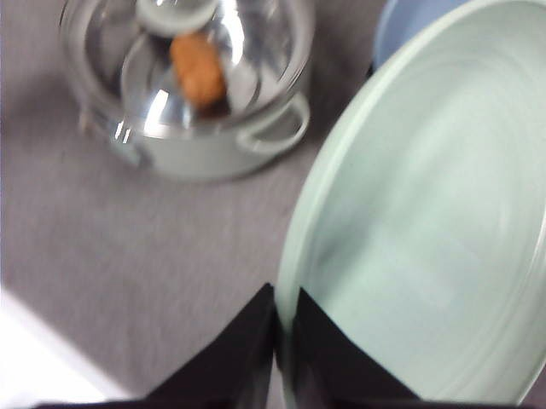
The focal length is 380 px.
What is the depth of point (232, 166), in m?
0.403
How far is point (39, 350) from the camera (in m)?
0.406
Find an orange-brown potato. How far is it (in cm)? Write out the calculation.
Location: (196, 59)
Edges: (176, 76), (220, 63)
Size in the image = sqrt((220 - 176)^2 + (76 - 63)^2) = 46 px
Real size ≈ 4.8 cm
Depth = focal length * real size / size in the image = 380 * 4.8 / 46 = 39.7 cm
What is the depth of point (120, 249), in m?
0.438
